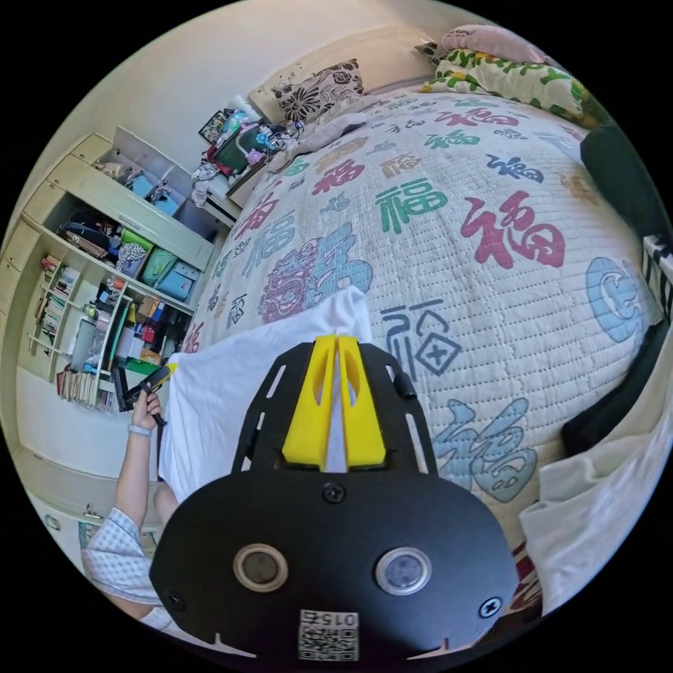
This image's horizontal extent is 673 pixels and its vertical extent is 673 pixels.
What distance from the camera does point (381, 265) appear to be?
22.0cm

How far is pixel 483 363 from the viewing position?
0.135 metres

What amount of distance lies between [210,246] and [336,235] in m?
2.654

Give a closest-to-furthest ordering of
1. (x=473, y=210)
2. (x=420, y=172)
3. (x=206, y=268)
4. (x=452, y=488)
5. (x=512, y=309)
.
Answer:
1. (x=452, y=488)
2. (x=512, y=309)
3. (x=473, y=210)
4. (x=420, y=172)
5. (x=206, y=268)

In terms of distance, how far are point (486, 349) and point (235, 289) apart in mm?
469

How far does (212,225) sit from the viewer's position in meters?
2.201

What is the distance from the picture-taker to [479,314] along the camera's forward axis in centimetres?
14.6

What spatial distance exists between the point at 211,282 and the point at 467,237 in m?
0.719

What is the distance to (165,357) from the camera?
1902 mm

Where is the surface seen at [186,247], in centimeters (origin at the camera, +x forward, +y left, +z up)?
(175.8, 178.1, 110.4)

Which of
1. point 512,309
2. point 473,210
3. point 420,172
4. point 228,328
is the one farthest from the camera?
point 228,328

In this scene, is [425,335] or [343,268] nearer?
[425,335]

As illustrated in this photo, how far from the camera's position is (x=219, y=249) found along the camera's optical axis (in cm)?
217.3

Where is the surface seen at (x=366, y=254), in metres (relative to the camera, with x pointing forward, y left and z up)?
(0.237, -0.038, 0.113)

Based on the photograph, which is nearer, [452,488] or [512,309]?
[452,488]

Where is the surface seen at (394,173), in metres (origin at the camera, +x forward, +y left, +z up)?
(0.264, -0.101, 0.297)

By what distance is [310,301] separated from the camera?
10.30 inches

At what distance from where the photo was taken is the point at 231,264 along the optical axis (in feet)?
1.642

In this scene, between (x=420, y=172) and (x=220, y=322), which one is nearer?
(x=420, y=172)

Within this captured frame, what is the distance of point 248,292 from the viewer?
0.365 meters

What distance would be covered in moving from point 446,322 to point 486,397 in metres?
0.074

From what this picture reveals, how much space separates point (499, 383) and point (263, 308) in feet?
1.093

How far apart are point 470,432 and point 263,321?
307 mm
